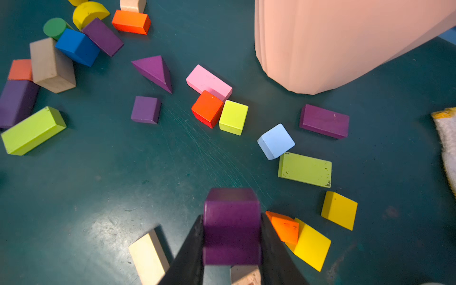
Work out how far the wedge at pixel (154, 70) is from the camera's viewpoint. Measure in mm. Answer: It's roughly 208mm from the lens.
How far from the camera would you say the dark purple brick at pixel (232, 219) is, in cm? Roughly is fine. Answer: Around 8cm.
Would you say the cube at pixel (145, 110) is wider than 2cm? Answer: yes
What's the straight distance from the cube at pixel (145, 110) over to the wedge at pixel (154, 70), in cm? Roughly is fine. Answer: I'd say 5cm.
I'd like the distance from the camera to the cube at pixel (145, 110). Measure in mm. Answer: Roughly 211mm.
